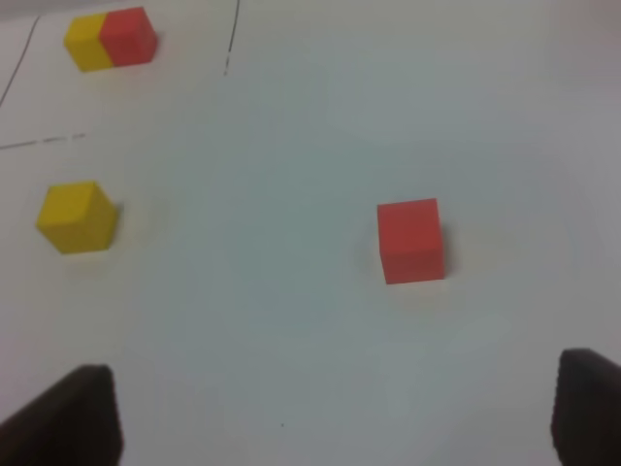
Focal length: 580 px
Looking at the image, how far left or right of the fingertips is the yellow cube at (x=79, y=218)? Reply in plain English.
The side-to-side move that centers the gripper on the yellow cube at (x=79, y=218) is 15.7 centimetres left.

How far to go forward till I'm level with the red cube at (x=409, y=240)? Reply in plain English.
The fingertips would draw even with the red cube at (x=409, y=240) after a forward move of 21.3 centimetres.

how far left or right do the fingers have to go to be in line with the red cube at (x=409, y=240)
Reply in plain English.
I need to move sideways to line up with the red cube at (x=409, y=240), and the move is 5.5 centimetres right.

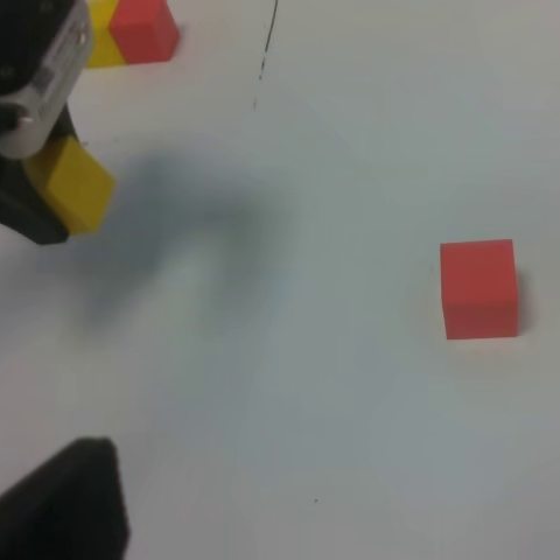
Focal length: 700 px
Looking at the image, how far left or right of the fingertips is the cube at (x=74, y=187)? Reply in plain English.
The side-to-side move that centers the gripper on the cube at (x=74, y=187) is 13.3 centimetres left.

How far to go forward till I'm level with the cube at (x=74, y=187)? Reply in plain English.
The fingertips would draw even with the cube at (x=74, y=187) after a forward move of 22.4 centimetres.

